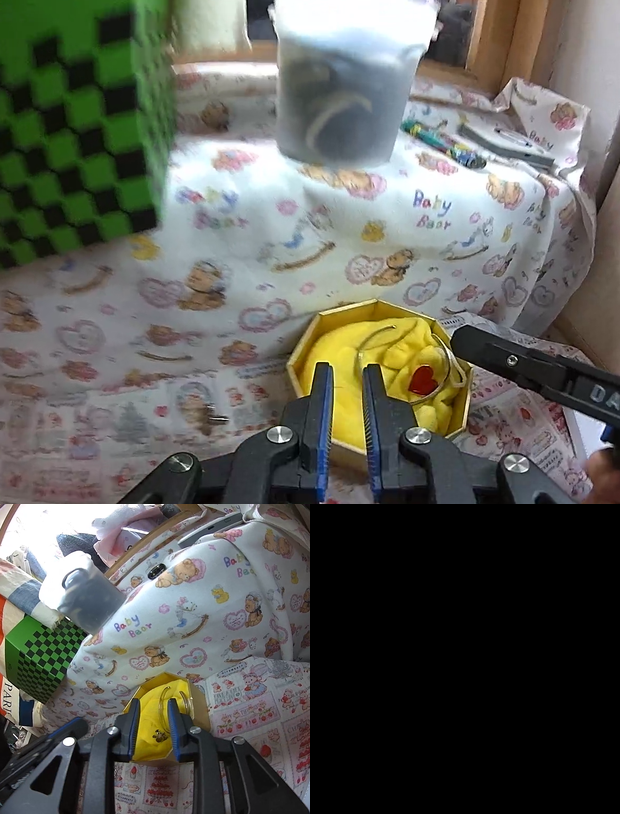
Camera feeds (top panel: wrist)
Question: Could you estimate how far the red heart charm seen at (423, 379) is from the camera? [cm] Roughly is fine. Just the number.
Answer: 20

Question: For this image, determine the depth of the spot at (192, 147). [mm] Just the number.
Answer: 194

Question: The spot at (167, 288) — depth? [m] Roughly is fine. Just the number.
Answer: 0.17

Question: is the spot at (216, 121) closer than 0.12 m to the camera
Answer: No

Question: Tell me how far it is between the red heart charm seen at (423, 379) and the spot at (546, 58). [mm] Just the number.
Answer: 382

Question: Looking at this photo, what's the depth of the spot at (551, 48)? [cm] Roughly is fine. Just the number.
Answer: 24

